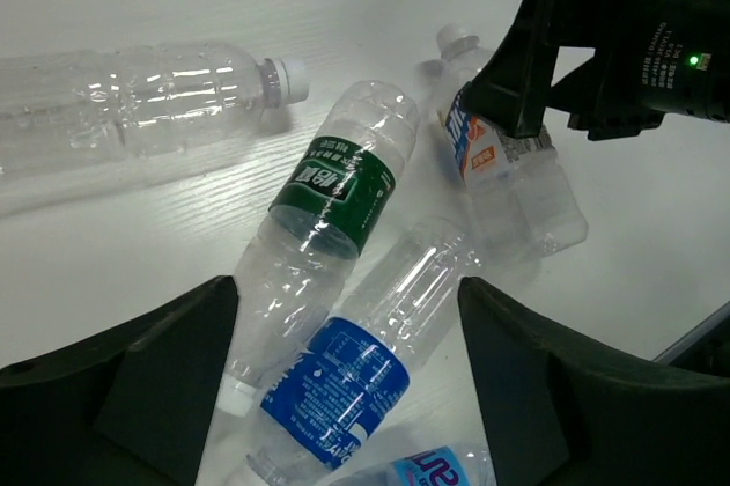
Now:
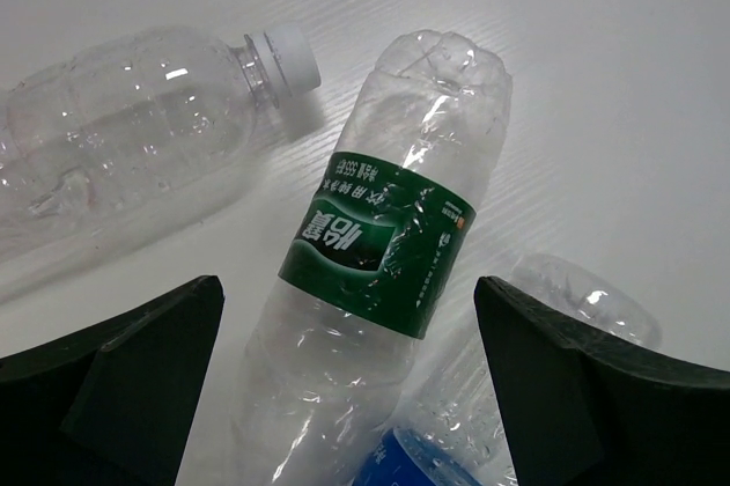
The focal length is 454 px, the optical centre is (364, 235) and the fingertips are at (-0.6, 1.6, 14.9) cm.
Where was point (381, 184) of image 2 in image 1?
[350, 154]
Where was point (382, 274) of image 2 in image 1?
[347, 203]
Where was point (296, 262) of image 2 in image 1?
[291, 193]
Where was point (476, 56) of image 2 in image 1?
[404, 98]
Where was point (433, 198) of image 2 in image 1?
[377, 167]
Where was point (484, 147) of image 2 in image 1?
[404, 148]
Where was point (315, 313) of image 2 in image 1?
[300, 224]
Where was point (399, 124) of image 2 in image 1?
[360, 125]
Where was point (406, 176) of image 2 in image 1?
[364, 152]
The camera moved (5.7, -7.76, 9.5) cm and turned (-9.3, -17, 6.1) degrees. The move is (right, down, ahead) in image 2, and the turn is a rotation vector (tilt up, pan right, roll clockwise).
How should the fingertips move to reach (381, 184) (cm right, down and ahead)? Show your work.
Same point in image 1: (350, 154)
Lens distortion: small
Without the rotation = (350, 154) rotated by (9.3, 17, -6.1) degrees = (477, 65)
Parallax in y = 65 - 184 = -119 px
Pixels from centre = 65 - 235 = -170 px
Depth = (focal length * move down - pixels from centre * move ahead) / parallax = (454 * (-7.76) - (-170) * 9.5) / (-119) = (-3523.04 - (-1615)) / (-119) = -1908.04 / (-119) = 16.0 cm
Right of the camera = (x - centre x) * depth / focal length = (381 - 364) * 16.0 / 454 = 0.6 cm
Down from the camera = (y - centre y) * depth / focal length = (184 - 235) * 16.0 / 454 = -1.8 cm
From the fingertips = (right, down, depth) - fingertips = (0.6, -1.8, 16.0) - (-0.6, 1.6, 14.9) = (1.2, -3.4, 1.1) cm
Between the fingers? no
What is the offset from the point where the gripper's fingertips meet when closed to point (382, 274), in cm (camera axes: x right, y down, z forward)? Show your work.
Same point in image 1: (347, 203)
Lens distortion: small
Without the rotation = (347, 203) rotated by (9.3, 17, -6.1) degrees = (478, 119)
Parallax in y = 119 - 274 = -155 px
Pixels from centre = 119 - 235 = -116 px
Depth = (focal length * move down - pixels from centre * move ahead) / parallax = (454 * (-7.76) - (-116) * 9.5) / (-155) = (-3523.04 - (-1102)) / (-155) = -2421.04 / (-155) = 15.6 cm
Right of the camera = (x - centre x) * depth / focal length = (382 - 364) * 15.6 / 454 = 0.6 cm
Down from the camera = (y - centre y) * depth / focal length = (274 - 235) * 15.6 / 454 = 1.3 cm
From the fingertips = (right, down, depth) - fingertips = (0.6, 1.3, 15.6) - (-0.6, 1.6, 14.9) = (1.2, -0.3, 0.7) cm
Between the fingers? maybe
